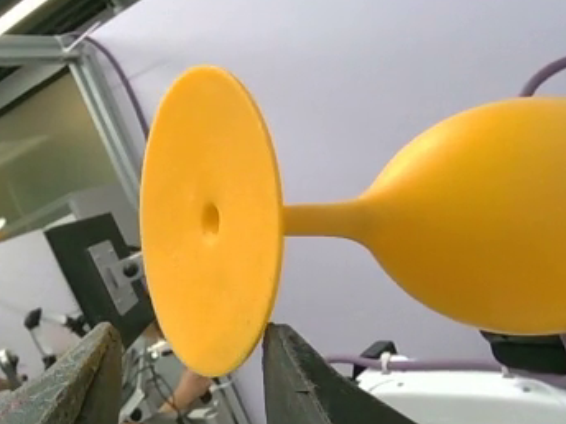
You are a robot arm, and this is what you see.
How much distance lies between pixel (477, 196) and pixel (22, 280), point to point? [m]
4.101
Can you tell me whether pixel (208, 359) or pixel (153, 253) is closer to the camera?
pixel (208, 359)
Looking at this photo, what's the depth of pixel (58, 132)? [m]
4.062
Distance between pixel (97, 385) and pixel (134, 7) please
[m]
0.917
